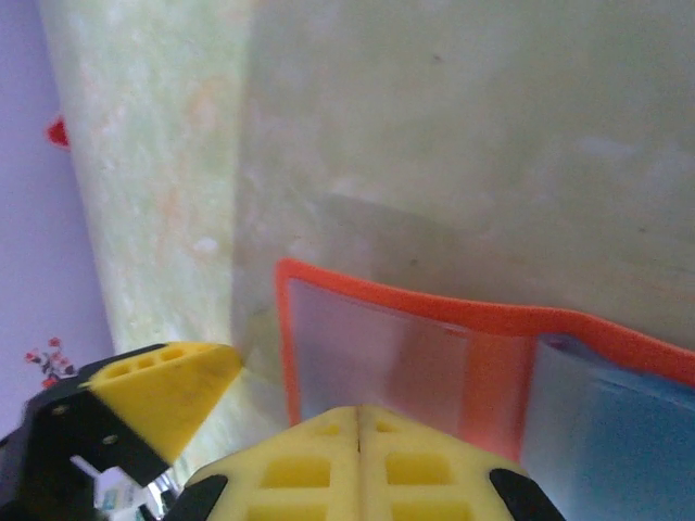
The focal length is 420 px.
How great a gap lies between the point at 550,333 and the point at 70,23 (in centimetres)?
38.1

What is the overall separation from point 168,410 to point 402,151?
161mm

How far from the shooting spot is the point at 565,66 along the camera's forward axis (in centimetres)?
7.3

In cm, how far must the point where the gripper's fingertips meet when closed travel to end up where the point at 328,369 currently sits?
5.4

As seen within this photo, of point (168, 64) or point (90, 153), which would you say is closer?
point (168, 64)

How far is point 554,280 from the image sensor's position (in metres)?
0.083

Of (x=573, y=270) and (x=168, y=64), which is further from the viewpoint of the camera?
(x=168, y=64)

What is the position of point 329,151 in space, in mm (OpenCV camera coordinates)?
(-6, -32, 124)

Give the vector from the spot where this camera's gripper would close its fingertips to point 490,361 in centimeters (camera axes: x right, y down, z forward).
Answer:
(3.0, -1.4, 0.2)

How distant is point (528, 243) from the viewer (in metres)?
0.085

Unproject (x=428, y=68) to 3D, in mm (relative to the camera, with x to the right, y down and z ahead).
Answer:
(17, -43, 93)

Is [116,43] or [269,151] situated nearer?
[269,151]

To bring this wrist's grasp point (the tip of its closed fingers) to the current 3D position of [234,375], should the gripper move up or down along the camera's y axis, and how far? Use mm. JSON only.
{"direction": "down", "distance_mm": 19}

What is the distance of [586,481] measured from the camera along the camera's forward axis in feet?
0.262

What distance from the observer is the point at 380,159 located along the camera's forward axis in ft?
0.360

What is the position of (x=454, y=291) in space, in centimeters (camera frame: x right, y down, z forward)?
(2.5, 0.7, 10.1)

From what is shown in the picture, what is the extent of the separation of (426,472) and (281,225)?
10.1 cm

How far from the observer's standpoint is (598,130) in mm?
71

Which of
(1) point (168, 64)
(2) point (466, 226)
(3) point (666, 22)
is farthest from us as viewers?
(1) point (168, 64)

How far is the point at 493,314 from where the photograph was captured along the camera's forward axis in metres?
0.092

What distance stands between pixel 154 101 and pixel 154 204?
63 millimetres

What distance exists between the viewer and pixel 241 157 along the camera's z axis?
0.163 m

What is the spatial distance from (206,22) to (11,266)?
1.529ft

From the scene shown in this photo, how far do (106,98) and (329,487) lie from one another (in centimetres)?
30.5

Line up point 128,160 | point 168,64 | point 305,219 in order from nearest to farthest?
point 305,219 → point 168,64 → point 128,160

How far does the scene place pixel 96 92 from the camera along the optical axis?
29.7cm

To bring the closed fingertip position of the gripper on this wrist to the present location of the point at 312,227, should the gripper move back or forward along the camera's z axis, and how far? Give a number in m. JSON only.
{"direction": "forward", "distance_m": 0.046}
